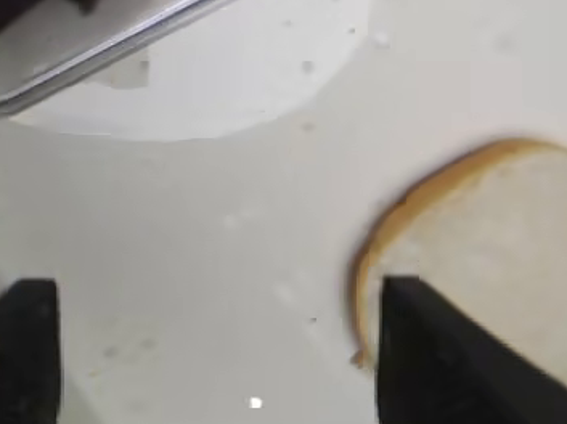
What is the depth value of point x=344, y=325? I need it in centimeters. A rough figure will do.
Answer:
24
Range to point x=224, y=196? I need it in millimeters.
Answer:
204
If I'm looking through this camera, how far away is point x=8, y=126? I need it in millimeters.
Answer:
174
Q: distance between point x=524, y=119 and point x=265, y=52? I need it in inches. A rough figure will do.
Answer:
3
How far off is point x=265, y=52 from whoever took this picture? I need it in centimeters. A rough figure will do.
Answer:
19
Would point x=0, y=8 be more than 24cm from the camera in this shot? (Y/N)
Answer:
N
